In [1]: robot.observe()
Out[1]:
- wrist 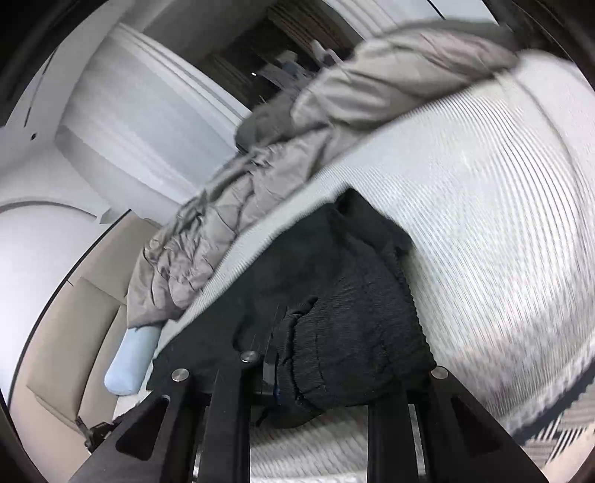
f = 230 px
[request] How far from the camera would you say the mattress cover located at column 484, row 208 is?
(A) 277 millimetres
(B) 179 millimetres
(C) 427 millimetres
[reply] (B) 179 millimetres
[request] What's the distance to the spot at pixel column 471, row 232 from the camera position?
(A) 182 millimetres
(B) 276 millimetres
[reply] (A) 182 millimetres
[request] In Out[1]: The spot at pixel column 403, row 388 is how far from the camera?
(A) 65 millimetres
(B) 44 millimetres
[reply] (A) 65 millimetres
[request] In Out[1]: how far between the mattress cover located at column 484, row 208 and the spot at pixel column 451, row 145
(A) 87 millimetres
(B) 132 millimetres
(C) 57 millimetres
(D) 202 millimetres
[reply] (B) 132 millimetres
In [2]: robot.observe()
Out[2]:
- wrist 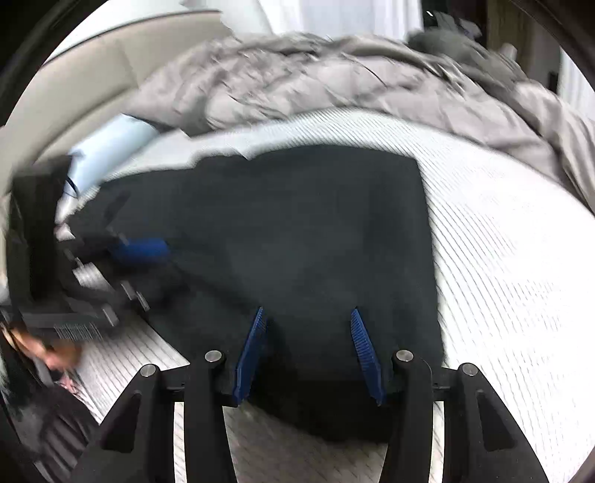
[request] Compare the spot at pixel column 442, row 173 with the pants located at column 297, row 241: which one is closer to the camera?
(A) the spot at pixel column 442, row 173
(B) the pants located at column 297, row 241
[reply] (B) the pants located at column 297, row 241
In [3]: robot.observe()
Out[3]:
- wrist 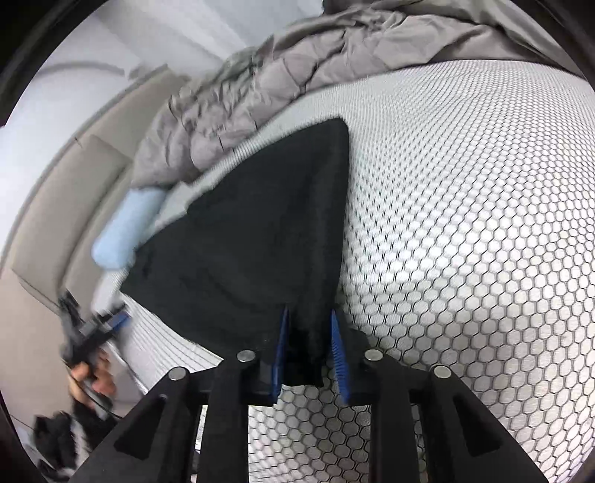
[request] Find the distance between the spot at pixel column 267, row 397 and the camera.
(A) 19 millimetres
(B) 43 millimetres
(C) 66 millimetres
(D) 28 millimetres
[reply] (C) 66 millimetres
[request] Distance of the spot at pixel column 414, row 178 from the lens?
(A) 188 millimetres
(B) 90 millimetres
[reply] (A) 188 millimetres
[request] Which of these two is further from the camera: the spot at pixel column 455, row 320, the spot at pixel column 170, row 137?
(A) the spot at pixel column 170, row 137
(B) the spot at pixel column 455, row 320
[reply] (A) the spot at pixel column 170, row 137
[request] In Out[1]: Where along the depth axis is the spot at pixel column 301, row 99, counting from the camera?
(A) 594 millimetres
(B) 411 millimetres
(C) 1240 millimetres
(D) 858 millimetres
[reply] (A) 594 millimetres
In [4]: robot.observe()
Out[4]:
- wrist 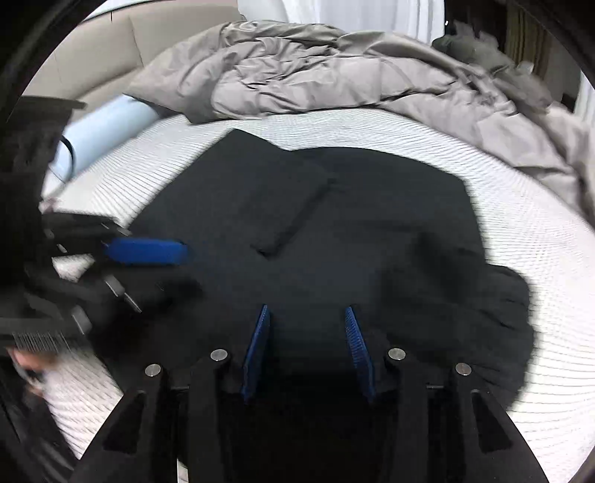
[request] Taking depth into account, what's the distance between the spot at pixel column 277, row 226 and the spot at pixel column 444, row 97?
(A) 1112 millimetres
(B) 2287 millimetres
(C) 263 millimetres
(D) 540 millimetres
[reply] (D) 540 millimetres
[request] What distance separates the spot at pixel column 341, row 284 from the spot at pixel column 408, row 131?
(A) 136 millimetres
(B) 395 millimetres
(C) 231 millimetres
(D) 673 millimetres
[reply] (B) 395 millimetres
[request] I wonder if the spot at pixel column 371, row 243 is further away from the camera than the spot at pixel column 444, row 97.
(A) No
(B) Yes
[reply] (A) No
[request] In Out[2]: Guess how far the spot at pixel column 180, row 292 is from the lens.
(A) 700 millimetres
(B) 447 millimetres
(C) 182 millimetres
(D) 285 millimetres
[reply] (C) 182 millimetres
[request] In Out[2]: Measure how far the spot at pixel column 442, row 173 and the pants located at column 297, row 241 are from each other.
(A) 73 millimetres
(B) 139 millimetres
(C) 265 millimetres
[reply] (C) 265 millimetres
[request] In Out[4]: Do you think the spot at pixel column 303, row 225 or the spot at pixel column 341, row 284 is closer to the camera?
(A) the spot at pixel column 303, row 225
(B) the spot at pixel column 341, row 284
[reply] (B) the spot at pixel column 341, row 284
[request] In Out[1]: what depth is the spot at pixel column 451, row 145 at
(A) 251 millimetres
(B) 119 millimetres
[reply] (A) 251 millimetres
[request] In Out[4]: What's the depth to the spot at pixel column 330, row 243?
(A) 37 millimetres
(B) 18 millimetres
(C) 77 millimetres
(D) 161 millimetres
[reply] (D) 161 millimetres
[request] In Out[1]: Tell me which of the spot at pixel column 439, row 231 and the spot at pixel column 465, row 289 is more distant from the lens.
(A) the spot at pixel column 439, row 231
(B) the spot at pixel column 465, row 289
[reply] (A) the spot at pixel column 439, row 231
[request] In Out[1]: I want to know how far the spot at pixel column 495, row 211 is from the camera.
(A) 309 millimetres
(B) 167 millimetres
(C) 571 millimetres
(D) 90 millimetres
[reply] (B) 167 millimetres
